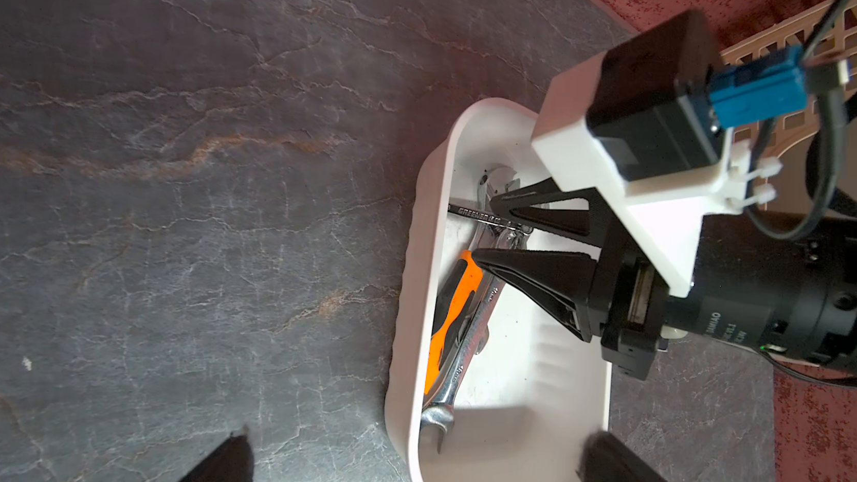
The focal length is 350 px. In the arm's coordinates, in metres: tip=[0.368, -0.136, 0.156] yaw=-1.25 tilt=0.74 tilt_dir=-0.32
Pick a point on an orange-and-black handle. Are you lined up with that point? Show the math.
Orange-and-black handle: pixel (454, 299)
Spot straight below the gripper: (308, 361)
Offset right in the picture ~ 0.103 m
Offset up in the picture ~ 0.036 m
Picture right, in the arm's axes = (cos(yaw), sin(yaw)) = (cos(-1.25), sin(-1.25)) = (0.315, -0.949)
Picture up, in the arm's axes = (-sin(yaw), cos(yaw)) = (0.949, 0.315)
Move = offset right * picture right + offset up * picture up = 0.103 * (0.315, -0.949) + 0.036 * (0.949, 0.315) = (0.067, -0.086) m
New position = tip + move = (0.368, -0.136) + (0.067, -0.086) = (0.435, -0.222) m
Length of the move = sqrt(0.067**2 + (-0.086)**2) = 0.109 m
Lined up (within 0.02 m)? 0.109 >= 0.02, so no
